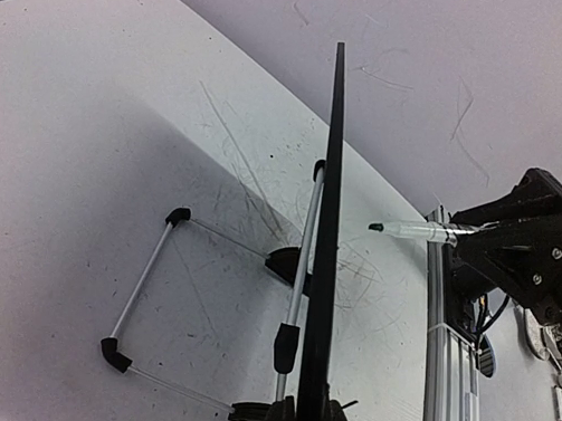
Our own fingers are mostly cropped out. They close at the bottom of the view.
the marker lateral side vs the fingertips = right
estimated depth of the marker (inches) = 7.3
